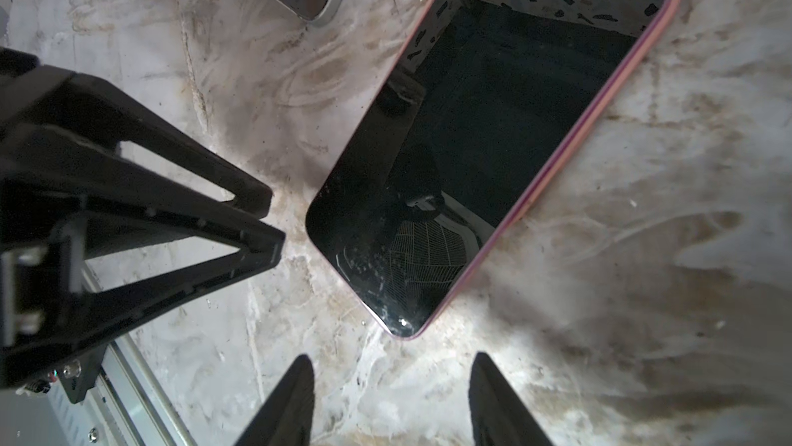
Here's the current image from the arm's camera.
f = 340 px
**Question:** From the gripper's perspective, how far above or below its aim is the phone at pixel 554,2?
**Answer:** up by 8.7 centimetres

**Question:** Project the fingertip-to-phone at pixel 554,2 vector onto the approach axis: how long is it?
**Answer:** 6.7 centimetres

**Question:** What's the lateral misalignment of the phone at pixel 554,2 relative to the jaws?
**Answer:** right by 5.7 centimetres

